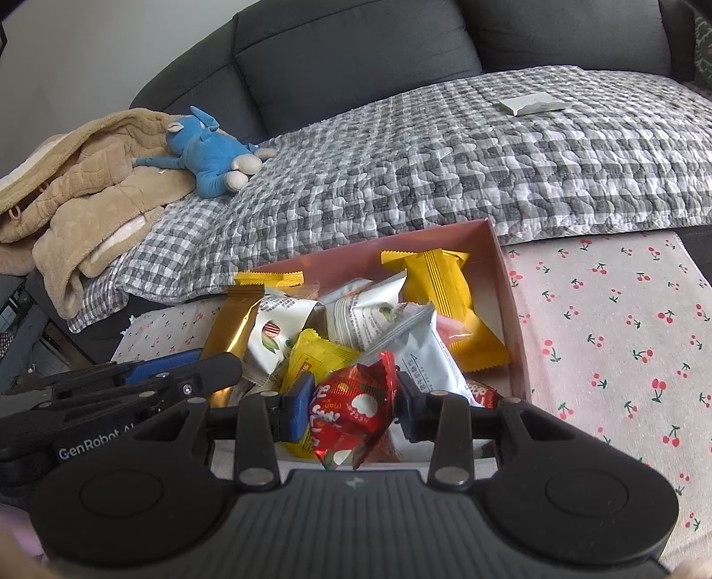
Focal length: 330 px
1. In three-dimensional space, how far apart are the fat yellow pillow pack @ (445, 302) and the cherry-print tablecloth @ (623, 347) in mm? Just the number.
142
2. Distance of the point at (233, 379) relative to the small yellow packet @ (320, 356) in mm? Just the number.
75
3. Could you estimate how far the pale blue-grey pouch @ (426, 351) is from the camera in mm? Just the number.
168
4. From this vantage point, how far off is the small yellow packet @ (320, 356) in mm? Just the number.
215
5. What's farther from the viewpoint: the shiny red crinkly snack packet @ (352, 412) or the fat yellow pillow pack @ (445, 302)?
fat yellow pillow pack
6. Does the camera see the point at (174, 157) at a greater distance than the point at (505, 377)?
yes
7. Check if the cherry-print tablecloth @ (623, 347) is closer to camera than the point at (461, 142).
yes
